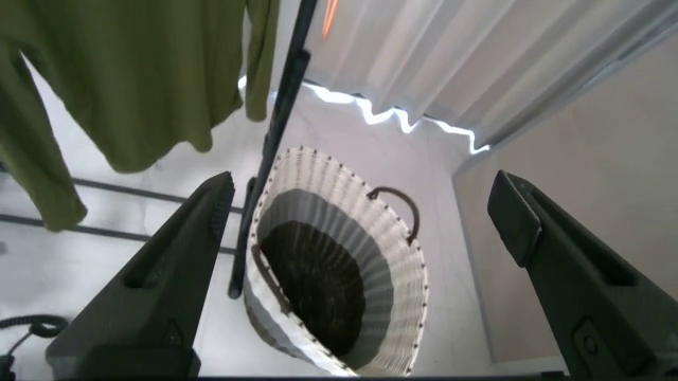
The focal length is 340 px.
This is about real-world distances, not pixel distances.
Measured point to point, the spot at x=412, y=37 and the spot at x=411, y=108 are 394 millimeters apart.
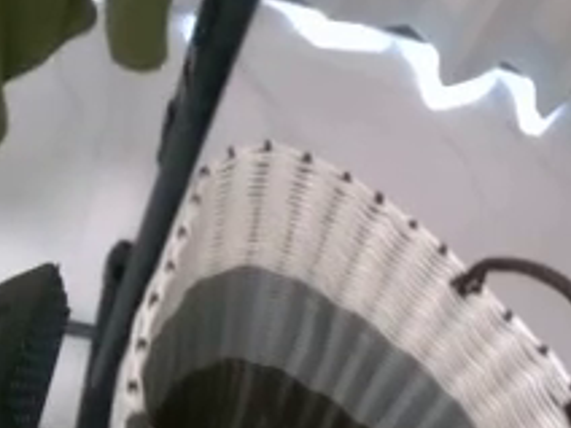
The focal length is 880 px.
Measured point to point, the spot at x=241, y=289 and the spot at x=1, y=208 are 426 millimeters apart.
